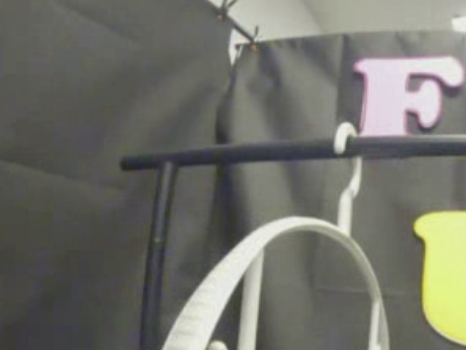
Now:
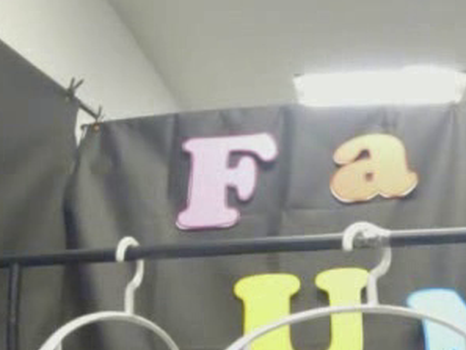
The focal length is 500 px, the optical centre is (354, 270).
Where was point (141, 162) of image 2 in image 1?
[307, 83]
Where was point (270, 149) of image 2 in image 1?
[456, 75]
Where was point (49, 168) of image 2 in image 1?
[200, 84]
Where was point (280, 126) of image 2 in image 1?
[464, 52]
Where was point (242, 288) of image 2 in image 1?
[423, 225]
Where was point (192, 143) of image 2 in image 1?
[365, 64]
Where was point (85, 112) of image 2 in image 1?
[239, 32]
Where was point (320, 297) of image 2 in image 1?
out of view
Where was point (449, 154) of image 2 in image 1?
out of view
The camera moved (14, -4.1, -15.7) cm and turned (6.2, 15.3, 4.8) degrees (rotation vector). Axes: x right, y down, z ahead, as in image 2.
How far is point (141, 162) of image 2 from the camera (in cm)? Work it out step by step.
In image 1: (307, 83)
Lens distortion: too large to triangulate
Estimated depth ≈ 143.3 cm
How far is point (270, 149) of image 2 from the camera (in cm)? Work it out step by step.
In image 1: (456, 75)
Lens distortion: too large to triangulate
Estimated depth ≈ 141.2 cm
